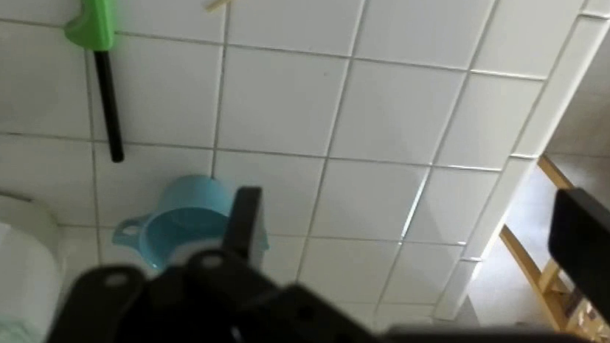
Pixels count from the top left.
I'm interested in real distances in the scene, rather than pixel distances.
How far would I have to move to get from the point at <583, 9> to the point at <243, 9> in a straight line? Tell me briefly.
Just about 298 mm.
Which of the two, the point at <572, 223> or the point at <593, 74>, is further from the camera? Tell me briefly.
The point at <593, 74> is the more distant one.
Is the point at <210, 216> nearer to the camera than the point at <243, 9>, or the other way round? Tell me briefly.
The point at <243, 9> is the nearer one.
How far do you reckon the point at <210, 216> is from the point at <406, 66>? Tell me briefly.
~236 mm
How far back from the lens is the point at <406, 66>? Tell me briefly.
About 488 mm from the camera.
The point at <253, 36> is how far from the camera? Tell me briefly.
It's 457 mm away.
